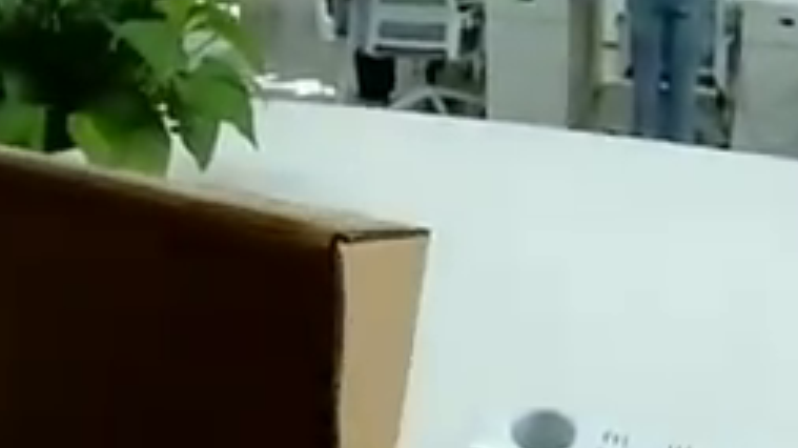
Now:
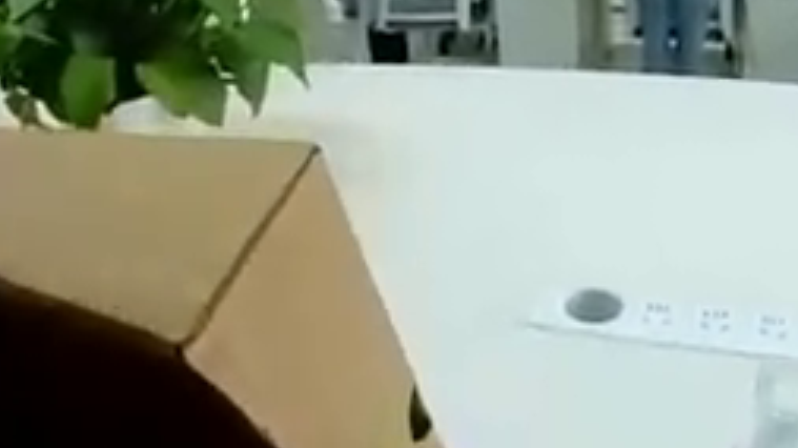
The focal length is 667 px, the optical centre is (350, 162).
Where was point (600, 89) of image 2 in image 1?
[578, 155]
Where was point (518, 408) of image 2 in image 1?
out of view
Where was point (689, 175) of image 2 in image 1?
[668, 267]
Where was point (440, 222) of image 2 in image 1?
hidden
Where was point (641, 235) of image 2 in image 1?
[608, 342]
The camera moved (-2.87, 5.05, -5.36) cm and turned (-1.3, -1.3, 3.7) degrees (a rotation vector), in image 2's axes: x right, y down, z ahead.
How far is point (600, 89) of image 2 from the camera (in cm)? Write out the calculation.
Same point in image 1: (578, 155)
Lens distortion: too large to triangulate
Depth by eye ≈ 86.9 cm
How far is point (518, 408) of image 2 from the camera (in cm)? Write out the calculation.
Same point in image 1: out of view, so can't triangulate
Depth by eye ≈ 35.4 cm
